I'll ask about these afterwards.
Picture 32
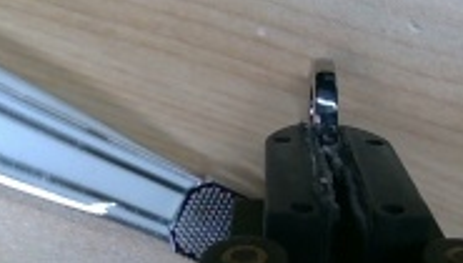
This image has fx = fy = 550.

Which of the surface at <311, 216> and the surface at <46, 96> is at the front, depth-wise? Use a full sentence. For the surface at <311, 216> versus the surface at <46, 96>, closer to the camera is the surface at <311, 216>.
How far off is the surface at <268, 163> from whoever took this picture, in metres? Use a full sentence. The distance between the lens and the surface at <268, 163> is 0.086 m.
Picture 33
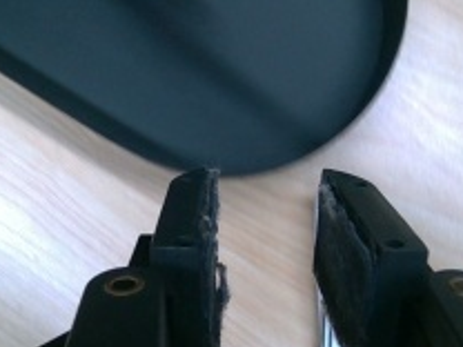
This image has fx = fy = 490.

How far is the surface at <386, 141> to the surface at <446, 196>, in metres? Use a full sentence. As the crow flies, the surface at <386, 141> to the surface at <446, 196> is 0.039 m.
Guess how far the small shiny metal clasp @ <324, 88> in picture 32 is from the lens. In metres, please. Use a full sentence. The small shiny metal clasp @ <324, 88> in picture 32 has a depth from the camera of 0.109 m.
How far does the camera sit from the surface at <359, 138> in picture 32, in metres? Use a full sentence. The camera depth at the surface at <359, 138> in picture 32 is 0.092 m.
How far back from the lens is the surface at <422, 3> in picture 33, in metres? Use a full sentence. The distance between the lens and the surface at <422, 3> in picture 33 is 0.235 m.
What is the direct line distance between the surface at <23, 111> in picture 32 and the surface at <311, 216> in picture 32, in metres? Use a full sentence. A string stretched from the surface at <23, 111> in picture 32 to the surface at <311, 216> in picture 32 would measure 0.056 m.
